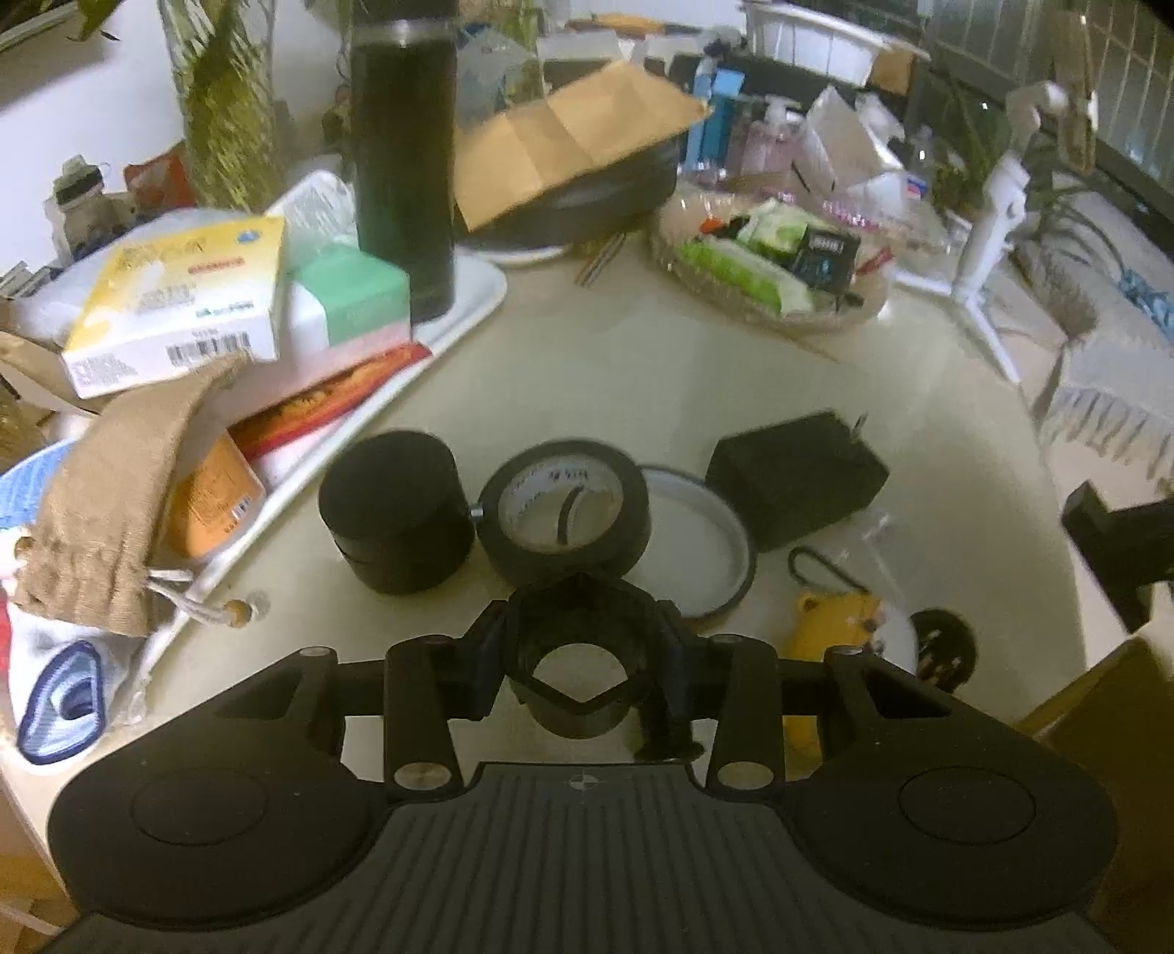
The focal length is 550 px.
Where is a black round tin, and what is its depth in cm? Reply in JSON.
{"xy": [397, 514], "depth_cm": 19.1}
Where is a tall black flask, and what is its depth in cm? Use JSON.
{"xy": [404, 169], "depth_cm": 26.7}
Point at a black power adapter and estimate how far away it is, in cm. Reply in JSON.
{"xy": [797, 478], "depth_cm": 24.6}
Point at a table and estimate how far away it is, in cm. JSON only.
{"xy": [918, 412], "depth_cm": 34.2}
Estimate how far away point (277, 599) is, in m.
0.208
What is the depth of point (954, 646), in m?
0.185
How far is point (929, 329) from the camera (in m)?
0.437
